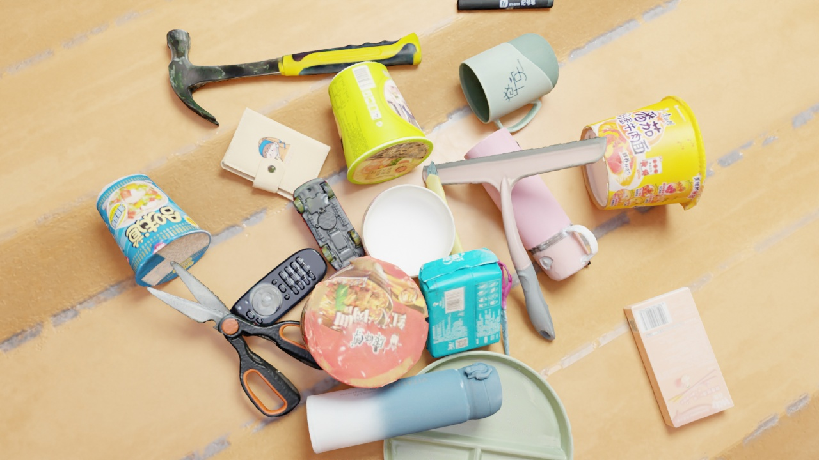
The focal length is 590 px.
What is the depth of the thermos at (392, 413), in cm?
66.9
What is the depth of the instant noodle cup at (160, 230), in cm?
69.5
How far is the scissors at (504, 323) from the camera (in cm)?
72.4
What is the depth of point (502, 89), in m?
0.716
